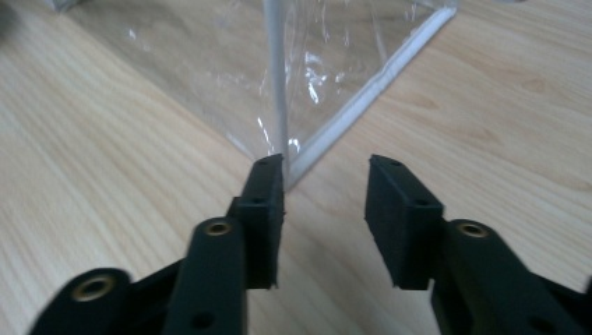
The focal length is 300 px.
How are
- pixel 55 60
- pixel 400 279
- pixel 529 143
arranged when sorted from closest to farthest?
1. pixel 400 279
2. pixel 529 143
3. pixel 55 60

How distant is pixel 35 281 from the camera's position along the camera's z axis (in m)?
0.125

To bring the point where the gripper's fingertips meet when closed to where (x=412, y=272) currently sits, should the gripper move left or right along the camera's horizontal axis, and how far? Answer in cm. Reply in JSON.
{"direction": "right", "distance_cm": 2.1}

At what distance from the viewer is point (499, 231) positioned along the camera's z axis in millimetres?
136

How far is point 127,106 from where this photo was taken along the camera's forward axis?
0.180m

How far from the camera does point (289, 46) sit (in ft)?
0.693

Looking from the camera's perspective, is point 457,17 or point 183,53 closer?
point 183,53

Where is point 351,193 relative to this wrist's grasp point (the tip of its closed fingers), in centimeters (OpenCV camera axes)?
(1.8, 0.6, 3.5)

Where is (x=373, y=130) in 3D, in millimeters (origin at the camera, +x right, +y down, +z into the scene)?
(44, -20, 170)

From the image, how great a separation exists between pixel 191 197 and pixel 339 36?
153 millimetres

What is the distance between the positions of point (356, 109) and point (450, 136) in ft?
0.176

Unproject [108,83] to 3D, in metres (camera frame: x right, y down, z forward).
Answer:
(-0.119, -0.054, 0.192)

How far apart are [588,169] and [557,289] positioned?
0.138 meters

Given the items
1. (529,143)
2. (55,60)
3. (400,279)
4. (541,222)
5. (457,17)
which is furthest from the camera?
(457,17)

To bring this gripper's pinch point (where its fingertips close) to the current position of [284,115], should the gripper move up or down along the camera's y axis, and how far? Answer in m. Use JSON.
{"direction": "up", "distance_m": 0.035}

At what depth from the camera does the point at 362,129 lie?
0.170 meters

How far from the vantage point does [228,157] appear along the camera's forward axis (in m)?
0.160

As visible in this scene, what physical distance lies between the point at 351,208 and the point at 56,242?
13.4 centimetres

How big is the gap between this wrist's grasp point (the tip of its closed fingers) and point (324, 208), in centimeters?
3.4

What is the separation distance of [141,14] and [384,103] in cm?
19.8

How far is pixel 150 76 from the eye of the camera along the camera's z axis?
195 mm

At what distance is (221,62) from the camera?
203 mm

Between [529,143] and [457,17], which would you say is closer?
[529,143]

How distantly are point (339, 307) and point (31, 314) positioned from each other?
12.1 cm

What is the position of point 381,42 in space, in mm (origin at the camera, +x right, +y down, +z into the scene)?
(61, -88, 214)

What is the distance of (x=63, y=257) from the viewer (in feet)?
0.429

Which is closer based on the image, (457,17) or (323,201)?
(323,201)
